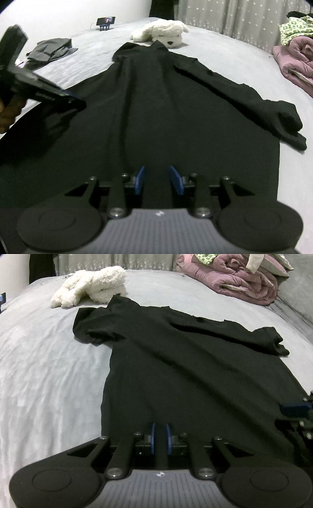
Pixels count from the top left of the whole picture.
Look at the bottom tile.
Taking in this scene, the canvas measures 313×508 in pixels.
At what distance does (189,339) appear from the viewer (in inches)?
11.16

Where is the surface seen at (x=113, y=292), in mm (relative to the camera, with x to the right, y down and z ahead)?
(-134, -276, 411)

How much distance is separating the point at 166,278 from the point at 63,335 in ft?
2.755

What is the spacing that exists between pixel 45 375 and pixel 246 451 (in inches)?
10.42

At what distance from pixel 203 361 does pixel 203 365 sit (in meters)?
0.012

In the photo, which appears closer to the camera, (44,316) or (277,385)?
(277,385)

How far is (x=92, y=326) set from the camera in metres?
0.277

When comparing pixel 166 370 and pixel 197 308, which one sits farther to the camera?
pixel 197 308

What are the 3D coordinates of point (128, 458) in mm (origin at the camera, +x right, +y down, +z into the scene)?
(-15, 39, 71)

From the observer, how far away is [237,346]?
1.020 ft

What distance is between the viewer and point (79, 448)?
0.077 metres

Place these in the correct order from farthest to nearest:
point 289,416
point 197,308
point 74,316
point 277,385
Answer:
point 197,308, point 74,316, point 277,385, point 289,416

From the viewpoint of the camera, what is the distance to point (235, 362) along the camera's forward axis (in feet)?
0.865

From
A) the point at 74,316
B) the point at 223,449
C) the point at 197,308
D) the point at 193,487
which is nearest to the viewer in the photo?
the point at 193,487

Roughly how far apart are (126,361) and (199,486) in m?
0.200

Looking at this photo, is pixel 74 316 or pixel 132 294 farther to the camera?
pixel 132 294

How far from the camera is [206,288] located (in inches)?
30.21

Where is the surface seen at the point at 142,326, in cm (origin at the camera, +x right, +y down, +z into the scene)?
(-2.8, -10.5, 28.3)

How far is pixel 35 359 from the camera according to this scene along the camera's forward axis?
21.9 cm

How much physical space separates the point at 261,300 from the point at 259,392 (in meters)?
0.977

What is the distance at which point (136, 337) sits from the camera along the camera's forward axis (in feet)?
0.847

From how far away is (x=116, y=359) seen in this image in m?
0.227

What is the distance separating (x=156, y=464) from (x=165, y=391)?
0.316 ft
